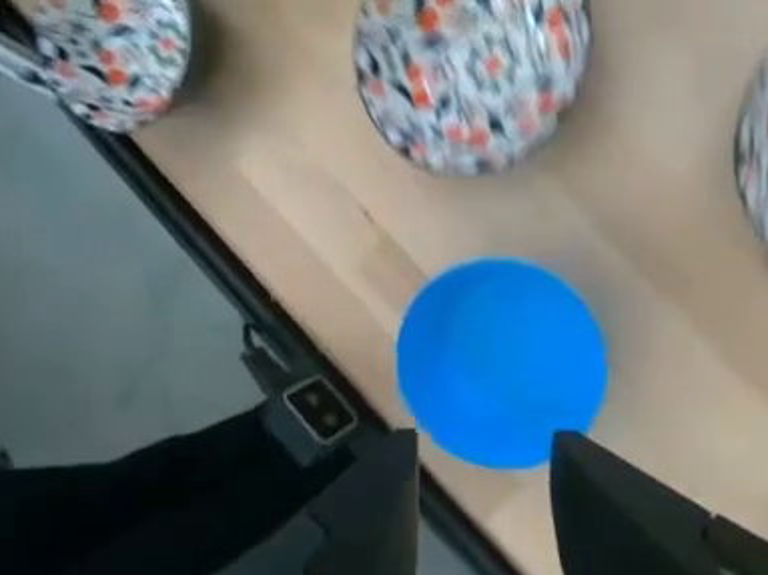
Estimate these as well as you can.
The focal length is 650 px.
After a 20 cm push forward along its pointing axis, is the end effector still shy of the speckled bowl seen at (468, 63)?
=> Yep
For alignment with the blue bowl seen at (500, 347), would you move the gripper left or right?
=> Right
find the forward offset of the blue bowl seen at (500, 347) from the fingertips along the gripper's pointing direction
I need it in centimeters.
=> 28.3 cm
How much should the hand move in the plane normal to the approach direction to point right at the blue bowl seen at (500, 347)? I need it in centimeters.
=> Right 3.2 cm, then down 7.7 cm
